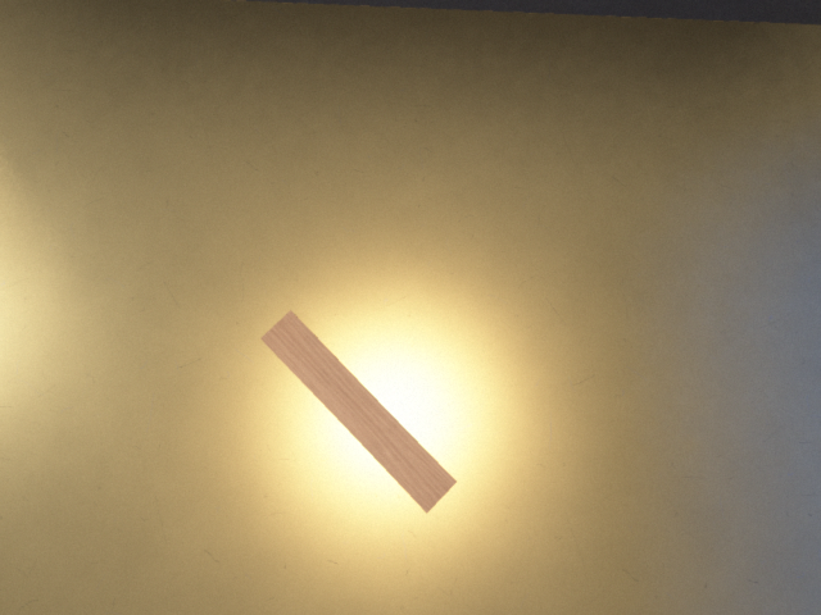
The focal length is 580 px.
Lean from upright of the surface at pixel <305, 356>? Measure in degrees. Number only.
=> 90
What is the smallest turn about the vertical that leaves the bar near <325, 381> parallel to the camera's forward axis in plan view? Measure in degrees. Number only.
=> 46
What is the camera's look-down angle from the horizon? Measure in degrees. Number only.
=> 79
